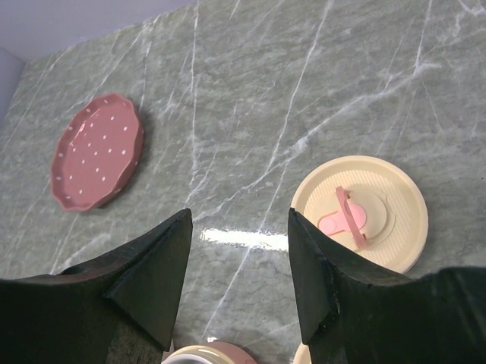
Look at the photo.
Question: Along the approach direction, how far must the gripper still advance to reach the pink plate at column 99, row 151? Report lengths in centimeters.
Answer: approx. 25.3 centimeters

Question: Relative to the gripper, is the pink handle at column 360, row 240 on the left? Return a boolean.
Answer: false

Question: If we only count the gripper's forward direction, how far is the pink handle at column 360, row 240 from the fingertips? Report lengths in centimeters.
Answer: approx. 3.8 centimeters

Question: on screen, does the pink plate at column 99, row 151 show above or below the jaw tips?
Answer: above

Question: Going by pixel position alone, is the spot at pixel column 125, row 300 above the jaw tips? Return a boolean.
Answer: false

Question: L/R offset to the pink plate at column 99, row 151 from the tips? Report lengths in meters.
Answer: 0.234 meters to the left

